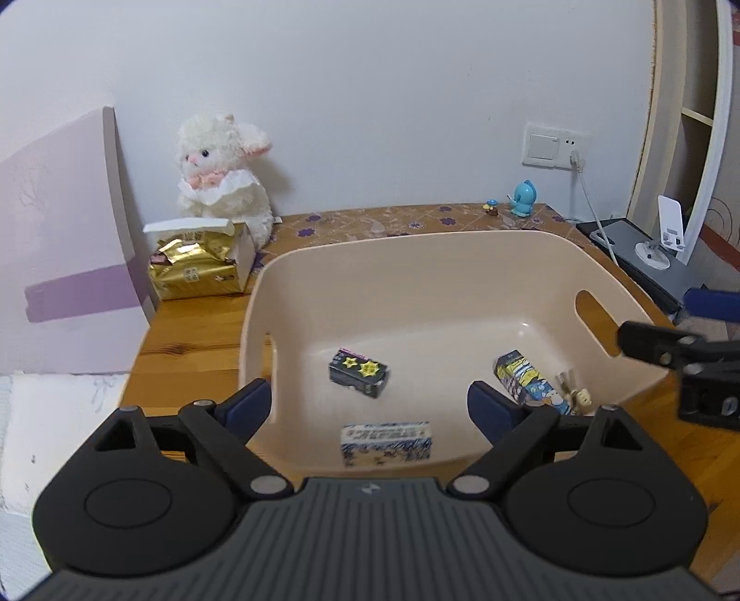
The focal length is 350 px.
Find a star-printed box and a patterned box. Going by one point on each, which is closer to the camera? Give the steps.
Star-printed box: pixel (359, 373), depth ≈ 30.1 cm
Patterned box: pixel (386, 442), depth ≈ 22.2 cm
Depths: 22.2 < 30.1
Closer: patterned box
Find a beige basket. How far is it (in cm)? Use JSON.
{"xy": [463, 250], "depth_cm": 31.5}
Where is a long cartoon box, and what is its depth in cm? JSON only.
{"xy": [532, 386], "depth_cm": 27.7}
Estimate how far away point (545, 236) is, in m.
0.311
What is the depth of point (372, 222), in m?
0.591
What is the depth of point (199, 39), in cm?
39.2
